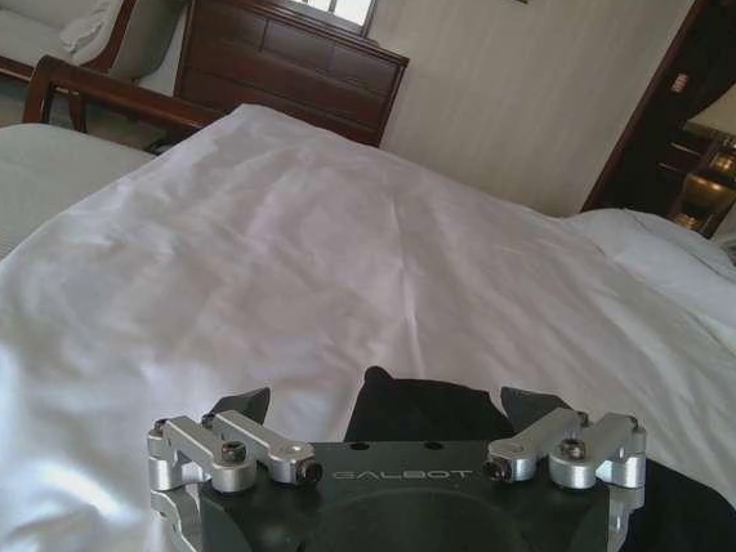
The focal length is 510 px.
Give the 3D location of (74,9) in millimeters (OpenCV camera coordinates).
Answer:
(-1628, -1475, 2787)

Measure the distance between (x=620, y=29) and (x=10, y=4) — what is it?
11.502 ft

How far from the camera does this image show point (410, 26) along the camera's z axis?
3036 millimetres

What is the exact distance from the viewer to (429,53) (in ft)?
10.177

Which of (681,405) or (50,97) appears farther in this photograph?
(50,97)

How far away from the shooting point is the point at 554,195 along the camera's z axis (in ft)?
11.514

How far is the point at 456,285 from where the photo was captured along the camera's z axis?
2.367 ft

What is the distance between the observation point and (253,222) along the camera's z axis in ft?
2.240

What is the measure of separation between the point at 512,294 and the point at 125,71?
2514 mm

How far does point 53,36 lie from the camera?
2.495 meters

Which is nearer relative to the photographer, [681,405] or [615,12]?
[681,405]

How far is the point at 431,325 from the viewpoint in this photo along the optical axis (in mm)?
574

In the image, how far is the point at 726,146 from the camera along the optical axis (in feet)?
7.237

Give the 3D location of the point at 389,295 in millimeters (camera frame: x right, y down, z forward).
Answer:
(26, 24, 608)

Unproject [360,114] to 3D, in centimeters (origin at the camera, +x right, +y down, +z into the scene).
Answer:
(-4.4, -88.2, 278.6)

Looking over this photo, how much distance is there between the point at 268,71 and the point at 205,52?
33.5 cm

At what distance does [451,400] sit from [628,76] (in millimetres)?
3463

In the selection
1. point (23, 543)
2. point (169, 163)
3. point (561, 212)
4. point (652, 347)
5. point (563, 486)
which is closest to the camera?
point (563, 486)

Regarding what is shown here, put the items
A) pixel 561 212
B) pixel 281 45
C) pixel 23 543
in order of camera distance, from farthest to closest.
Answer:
pixel 561 212 > pixel 281 45 > pixel 23 543

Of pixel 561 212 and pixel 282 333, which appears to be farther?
pixel 561 212

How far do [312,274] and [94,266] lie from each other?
232 mm

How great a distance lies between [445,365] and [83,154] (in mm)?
1049

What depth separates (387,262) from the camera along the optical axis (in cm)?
68.8
